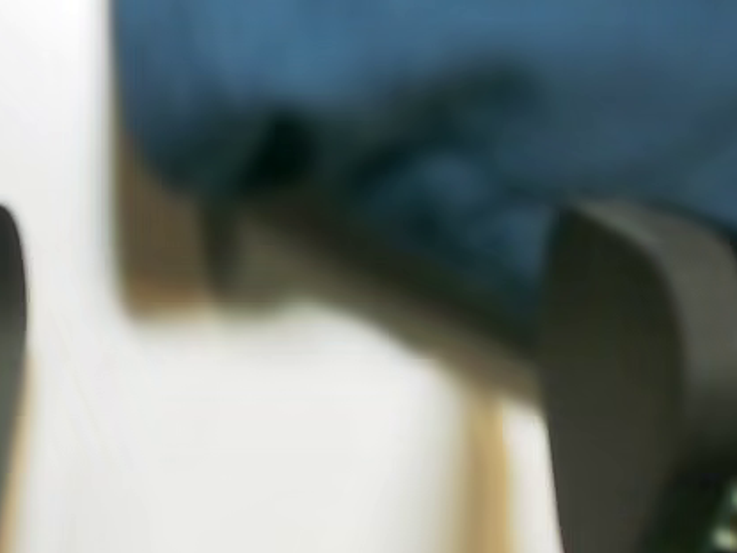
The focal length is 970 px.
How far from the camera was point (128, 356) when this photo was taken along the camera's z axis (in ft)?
0.441

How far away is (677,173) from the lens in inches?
6.38

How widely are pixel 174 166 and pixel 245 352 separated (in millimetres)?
28

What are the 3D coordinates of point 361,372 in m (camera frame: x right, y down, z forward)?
(-0.001, 0.014, 0.143)

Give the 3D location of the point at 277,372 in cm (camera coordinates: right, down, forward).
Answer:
(-1.4, 1.4, 14.0)

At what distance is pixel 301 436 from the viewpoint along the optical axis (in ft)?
0.460

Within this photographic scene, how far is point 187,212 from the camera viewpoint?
0.137 meters

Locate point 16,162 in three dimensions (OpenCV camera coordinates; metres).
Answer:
(-0.049, -0.016, 0.131)

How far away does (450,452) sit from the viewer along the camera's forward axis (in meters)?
0.146

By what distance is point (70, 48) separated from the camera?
134 millimetres

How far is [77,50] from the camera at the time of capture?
0.135 meters

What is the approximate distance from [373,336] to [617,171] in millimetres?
48

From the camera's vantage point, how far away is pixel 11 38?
5.20 inches

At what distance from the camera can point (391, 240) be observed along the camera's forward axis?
14.5 cm
